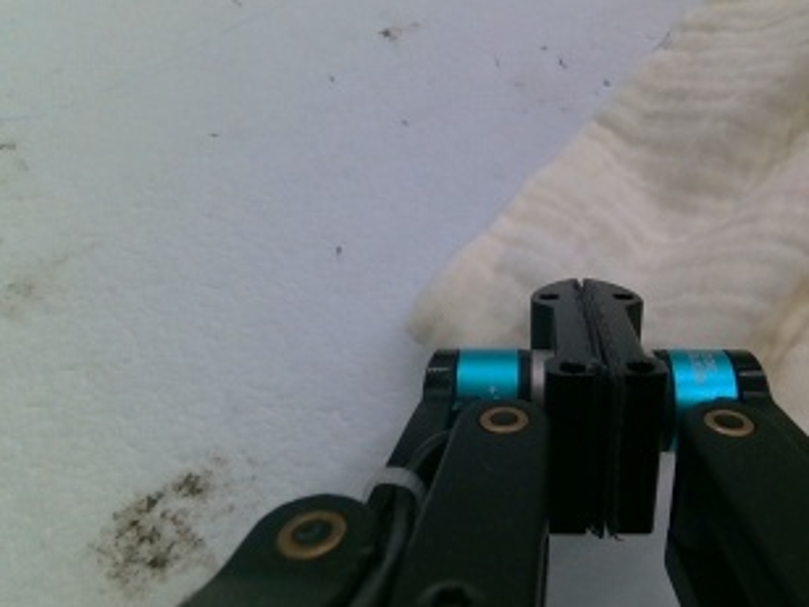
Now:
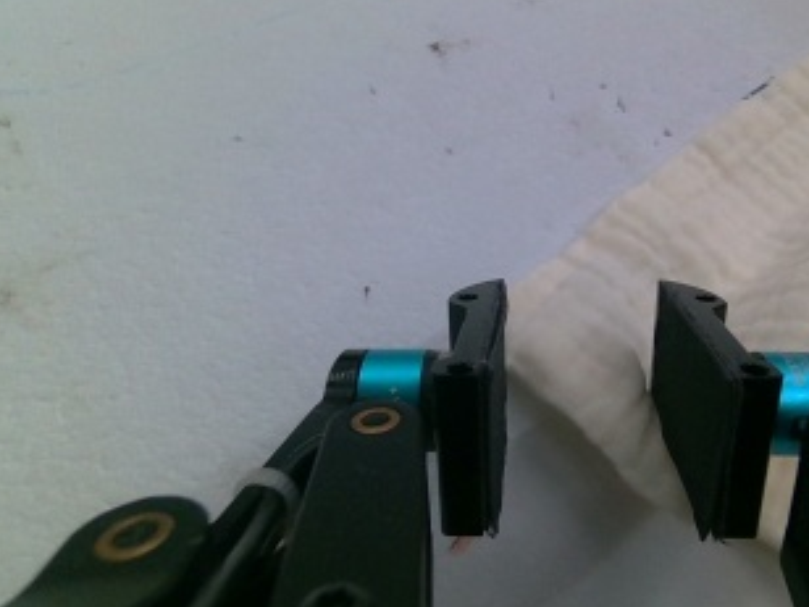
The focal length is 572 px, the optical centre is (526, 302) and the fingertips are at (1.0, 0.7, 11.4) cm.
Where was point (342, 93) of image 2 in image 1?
[305, 84]
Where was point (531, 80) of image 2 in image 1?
[477, 51]
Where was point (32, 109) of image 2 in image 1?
[33, 131]
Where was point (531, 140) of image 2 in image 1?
[480, 104]
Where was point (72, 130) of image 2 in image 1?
[68, 144]
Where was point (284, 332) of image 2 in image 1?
[269, 292]
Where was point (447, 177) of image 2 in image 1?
[405, 145]
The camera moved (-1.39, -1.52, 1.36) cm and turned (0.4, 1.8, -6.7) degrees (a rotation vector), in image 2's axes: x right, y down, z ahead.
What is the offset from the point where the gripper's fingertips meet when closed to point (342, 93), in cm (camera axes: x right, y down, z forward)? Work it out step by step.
Same point in image 1: (305, 84)
Lens distortion: small
Without the rotation = (305, 84) rotated by (-0.4, -1.8, 6.7) degrees = (312, 60)
Shift in y = 60 - 93 = -33 px
Pixels from centre = 60 - 302 = -242 px
Depth = (focal length * move down - pixels from centre * move ahead) / shift = (572 * (-1.52) - (-242) * 1.36) / (-33) = (-869.44 - (-329.12)) / (-33) = -540.32 / (-33) = 16.4 cm
Right of the camera = (x - centre x) * depth / focal length = (342 - 526) * 16.4 / 572 = -5.3 cm
Down from the camera = (y - centre y) * depth / focal length = (93 - 302) * 16.4 / 572 = -6.0 cm
Offset = (right, down, depth) - fingertips = (-5.3, -6.0, 16.4) - (1.0, 0.7, 11.4) = (-6.3, -6.7, 5.0) cm
Would the fingertips close on that exact spot? no
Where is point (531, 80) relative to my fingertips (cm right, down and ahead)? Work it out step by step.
Same point in image 1: (477, 51)
Lens distortion: small
Without the rotation = (477, 51) rotated by (-0.4, -1.8, 6.7) degrees = (488, 50)
Shift in x = 488 - 531 = -43 px
Pixels from centre = 488 - 526 = -38 px
Depth = (focal length * move right - pixels from centre * move ahead) / shift = (572 * (-1.39) - (-38) * 1.36) / (-43) = (-795.08 - (-51.68)) / (-43) = -743.4 / (-43) = 17.3 cm
Right of the camera = (x - centre x) * depth / focal length = (531 - 526) * 17.3 / 572 = 0.2 cm
Down from the camera = (y - centre y) * depth / focal length = (80 - 302) * 17.3 / 572 = -6.7 cm
Offset = (right, down, depth) - fingertips = (0.2, -6.7, 17.3) - (1.0, 0.7, 11.4) = (-0.8, -7.4, 5.9) cm
Would the fingertips close on that exact spot? no
